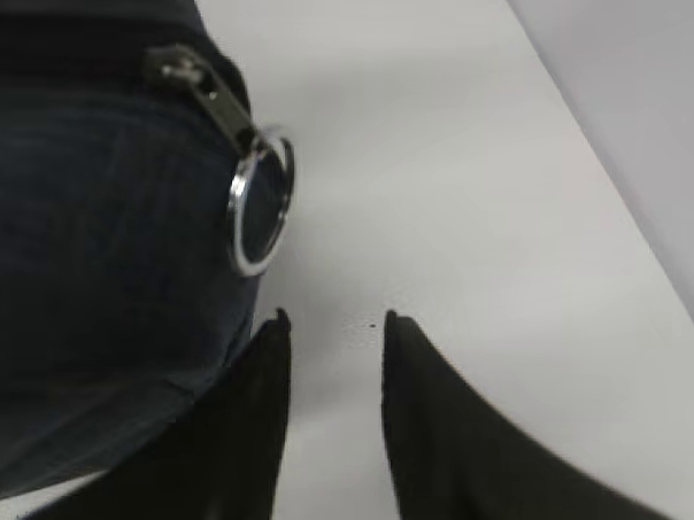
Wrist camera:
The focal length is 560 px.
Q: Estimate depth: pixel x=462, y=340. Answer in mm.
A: 293 millimetres
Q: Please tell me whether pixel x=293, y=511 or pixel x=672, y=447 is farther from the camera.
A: Pixel x=672, y=447
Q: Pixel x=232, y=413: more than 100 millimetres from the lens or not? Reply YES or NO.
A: NO
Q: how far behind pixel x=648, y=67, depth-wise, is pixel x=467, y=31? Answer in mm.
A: 66 millimetres
